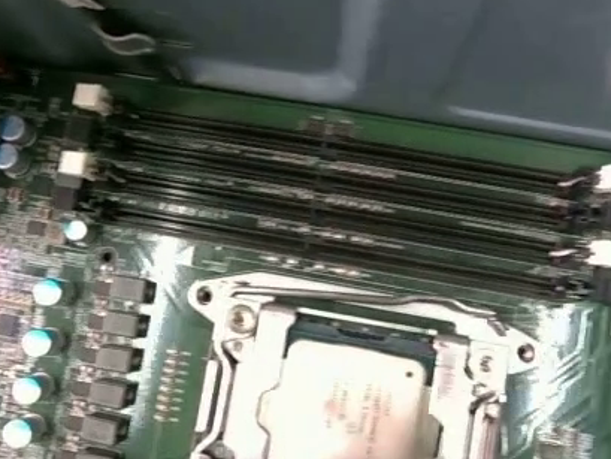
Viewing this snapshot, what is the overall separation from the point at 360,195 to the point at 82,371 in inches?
3.86

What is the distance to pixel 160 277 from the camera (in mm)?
176

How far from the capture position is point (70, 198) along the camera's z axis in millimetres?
161

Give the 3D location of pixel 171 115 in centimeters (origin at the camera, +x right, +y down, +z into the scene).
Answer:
(-4.2, -3.5, 18.2)

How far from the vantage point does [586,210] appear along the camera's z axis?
167mm

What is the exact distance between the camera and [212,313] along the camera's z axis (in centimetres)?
17.1

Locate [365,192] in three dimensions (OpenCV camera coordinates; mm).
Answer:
(18, -11, 178)

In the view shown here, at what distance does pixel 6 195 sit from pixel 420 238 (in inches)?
5.03

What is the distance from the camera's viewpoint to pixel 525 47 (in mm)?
135

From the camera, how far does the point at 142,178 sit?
17.8 cm

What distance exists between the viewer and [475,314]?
17.1 cm

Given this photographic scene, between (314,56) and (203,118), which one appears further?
(203,118)

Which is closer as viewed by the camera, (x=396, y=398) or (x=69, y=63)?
(x=396, y=398)

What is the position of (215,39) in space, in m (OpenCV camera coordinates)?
(-0.025, -0.052, 0.163)

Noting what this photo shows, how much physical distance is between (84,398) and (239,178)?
0.080 m

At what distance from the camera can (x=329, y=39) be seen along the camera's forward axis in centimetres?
15.0

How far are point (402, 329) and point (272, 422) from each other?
0.148 ft

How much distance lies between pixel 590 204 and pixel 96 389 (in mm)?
147

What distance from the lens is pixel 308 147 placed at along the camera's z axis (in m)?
0.181

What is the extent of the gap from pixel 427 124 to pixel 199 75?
7.1 centimetres
